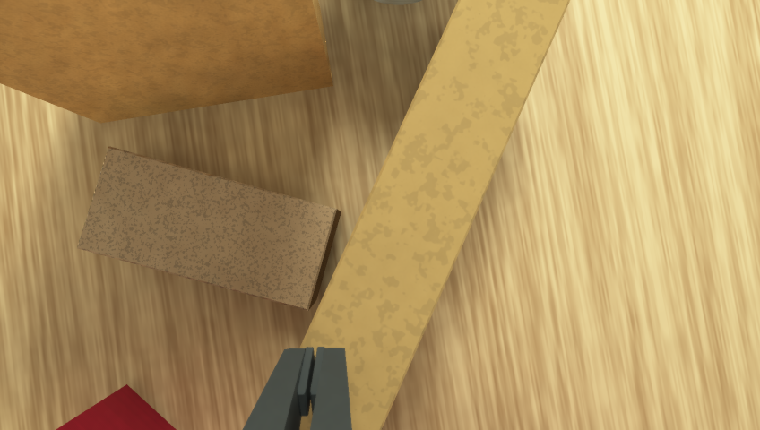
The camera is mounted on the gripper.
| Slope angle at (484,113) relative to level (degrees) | 0 |
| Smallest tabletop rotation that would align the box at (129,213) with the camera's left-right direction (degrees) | 15 |
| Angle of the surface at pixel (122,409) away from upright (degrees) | 0 |
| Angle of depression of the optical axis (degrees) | 87 |
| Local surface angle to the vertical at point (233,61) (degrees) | 0 |
